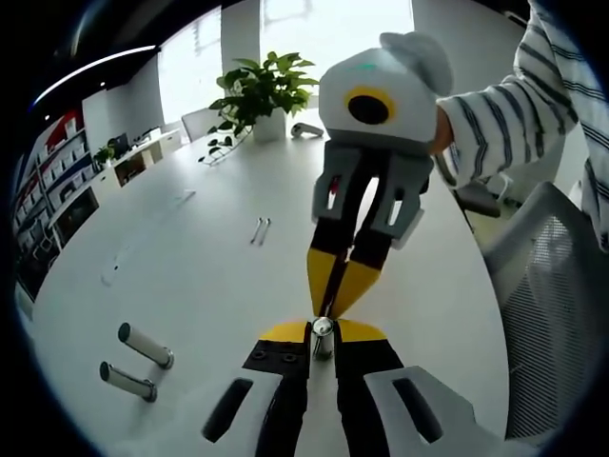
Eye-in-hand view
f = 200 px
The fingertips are 6.3 cm off the table.
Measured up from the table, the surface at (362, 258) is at 9.0 cm.
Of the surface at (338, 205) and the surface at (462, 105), the surface at (338, 205) is lower.
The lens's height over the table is 18.3 cm.
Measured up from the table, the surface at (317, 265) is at 8.0 cm.
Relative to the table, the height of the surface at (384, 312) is 0.0 cm.
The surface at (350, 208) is 10.4 cm above the table.
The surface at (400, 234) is 10.3 cm above the table.
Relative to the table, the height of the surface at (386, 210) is 11.1 cm.
